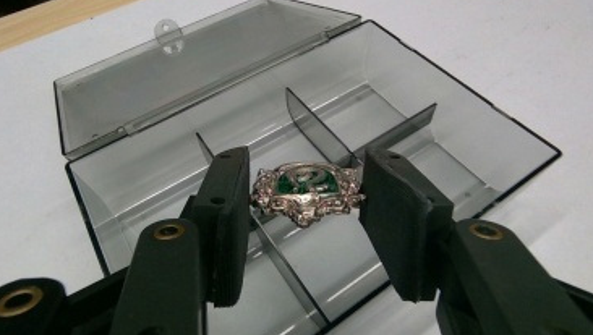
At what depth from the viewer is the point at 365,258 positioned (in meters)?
0.171

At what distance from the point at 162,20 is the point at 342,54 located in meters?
0.153

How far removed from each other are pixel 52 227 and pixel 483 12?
337 mm

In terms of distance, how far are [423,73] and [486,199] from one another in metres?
0.075

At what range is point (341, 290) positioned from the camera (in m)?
0.163

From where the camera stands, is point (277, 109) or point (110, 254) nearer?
point (110, 254)

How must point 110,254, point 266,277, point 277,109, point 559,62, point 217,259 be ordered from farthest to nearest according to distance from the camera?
point 559,62 → point 277,109 → point 266,277 → point 110,254 → point 217,259

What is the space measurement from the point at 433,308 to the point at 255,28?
0.751 feet

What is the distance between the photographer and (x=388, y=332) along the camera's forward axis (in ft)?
0.502

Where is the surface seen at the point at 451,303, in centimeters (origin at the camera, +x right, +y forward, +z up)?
(3.0, 7.0, -2.7)

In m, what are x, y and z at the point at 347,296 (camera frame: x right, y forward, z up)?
(0.023, 0.161, -0.060)

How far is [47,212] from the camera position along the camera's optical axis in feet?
0.623

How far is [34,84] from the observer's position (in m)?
0.252

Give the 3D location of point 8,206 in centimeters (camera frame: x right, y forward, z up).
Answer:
(-16.6, 19.3, -2.2)

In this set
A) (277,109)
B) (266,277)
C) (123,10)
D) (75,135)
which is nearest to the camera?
(266,277)

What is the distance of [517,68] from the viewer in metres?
0.246

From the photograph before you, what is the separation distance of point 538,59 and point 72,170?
11.71 inches

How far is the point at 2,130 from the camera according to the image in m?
0.227

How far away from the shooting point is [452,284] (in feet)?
0.228

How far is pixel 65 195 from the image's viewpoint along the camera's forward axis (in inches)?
7.73

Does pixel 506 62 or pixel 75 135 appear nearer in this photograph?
pixel 75 135

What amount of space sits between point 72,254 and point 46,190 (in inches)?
1.98
